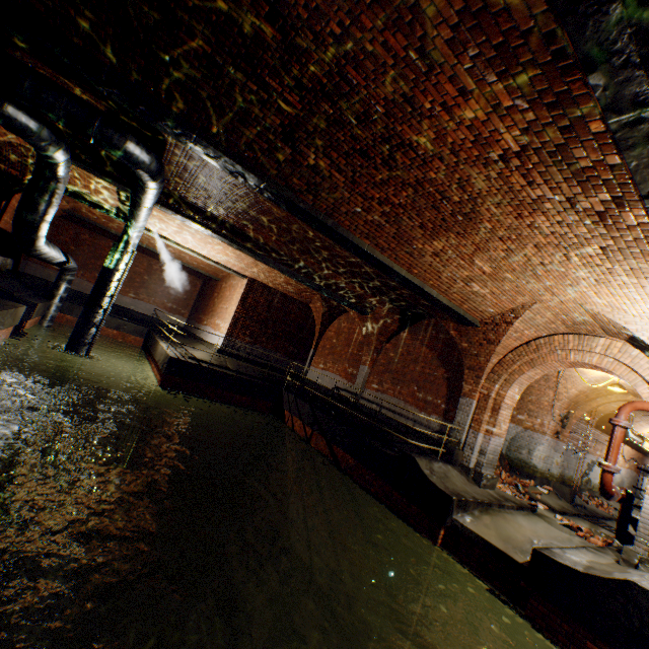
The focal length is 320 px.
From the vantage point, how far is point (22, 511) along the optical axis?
9.12 metres

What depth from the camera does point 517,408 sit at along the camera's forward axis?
1372 cm

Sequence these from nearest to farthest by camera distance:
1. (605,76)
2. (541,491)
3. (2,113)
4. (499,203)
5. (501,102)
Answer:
(605,76), (501,102), (499,203), (2,113), (541,491)

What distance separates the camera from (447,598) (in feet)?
22.5

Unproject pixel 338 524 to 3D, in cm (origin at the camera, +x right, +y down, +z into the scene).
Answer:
(40, 592, 959)

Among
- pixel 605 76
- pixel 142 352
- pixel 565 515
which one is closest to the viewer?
pixel 605 76

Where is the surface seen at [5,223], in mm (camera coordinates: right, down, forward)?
(-13199, -4176, 13430)

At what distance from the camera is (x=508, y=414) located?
31.8 feet

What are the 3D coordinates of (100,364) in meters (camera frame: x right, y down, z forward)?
(-13.38, 2.40, 19.42)

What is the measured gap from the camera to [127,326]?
19.9 metres

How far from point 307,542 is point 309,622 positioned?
6.76 feet

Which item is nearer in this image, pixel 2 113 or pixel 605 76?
pixel 605 76

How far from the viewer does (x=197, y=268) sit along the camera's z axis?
19312 millimetres

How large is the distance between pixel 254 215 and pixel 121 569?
10193 mm

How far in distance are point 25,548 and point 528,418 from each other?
16.8 m

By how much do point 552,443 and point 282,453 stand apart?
35.6ft

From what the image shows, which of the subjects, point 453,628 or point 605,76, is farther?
point 453,628

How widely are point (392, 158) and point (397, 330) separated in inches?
381

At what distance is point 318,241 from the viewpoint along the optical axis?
29.1 ft

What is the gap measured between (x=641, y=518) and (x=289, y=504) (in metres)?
9.54

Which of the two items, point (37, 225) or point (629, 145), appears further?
point (37, 225)

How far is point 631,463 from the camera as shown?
1889 centimetres

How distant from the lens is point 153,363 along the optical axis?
14.9 m
